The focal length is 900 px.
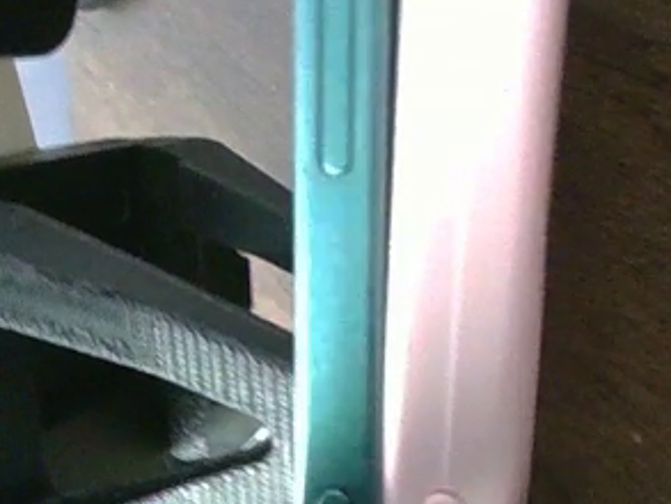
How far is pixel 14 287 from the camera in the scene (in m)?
0.122

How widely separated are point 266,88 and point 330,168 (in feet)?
0.558

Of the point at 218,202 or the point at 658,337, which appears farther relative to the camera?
the point at 218,202

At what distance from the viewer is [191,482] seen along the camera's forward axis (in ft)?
0.405

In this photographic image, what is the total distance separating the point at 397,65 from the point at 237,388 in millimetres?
61

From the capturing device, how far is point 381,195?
2.78 inches

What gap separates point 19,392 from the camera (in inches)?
5.48

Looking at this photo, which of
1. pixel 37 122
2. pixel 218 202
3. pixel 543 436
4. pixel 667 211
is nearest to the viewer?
pixel 667 211

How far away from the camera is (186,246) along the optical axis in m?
0.176

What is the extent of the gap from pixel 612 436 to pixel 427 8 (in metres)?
0.082

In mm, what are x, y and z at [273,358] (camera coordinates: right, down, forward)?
(-8, 14, 116)

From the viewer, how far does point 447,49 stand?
0.065 metres

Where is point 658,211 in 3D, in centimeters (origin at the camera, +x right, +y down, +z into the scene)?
(4.1, -0.5, 11.2)

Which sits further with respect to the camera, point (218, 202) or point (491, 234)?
point (218, 202)

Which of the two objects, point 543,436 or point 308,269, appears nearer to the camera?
point 308,269

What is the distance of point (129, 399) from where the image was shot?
0.559ft

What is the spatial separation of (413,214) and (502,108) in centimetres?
1.0

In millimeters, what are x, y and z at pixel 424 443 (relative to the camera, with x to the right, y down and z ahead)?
(7, 16, 72)

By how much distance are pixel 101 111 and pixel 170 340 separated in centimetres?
36.2

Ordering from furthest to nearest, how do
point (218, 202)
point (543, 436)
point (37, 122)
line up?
point (37, 122), point (218, 202), point (543, 436)

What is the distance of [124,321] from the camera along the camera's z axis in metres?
0.120

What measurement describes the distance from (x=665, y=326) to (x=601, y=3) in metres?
0.043

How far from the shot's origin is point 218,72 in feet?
0.893
